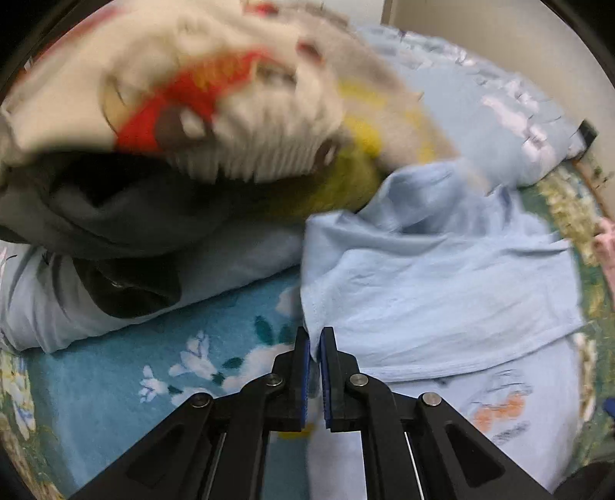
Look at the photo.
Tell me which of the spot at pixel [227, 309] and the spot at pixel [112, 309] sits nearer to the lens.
the spot at pixel [112, 309]
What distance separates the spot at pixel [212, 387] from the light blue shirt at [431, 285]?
17.7 cm
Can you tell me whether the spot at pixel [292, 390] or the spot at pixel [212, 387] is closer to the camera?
the spot at pixel [292, 390]
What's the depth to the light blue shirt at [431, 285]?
15.5 cm
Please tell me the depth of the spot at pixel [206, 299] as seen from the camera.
17.6 cm
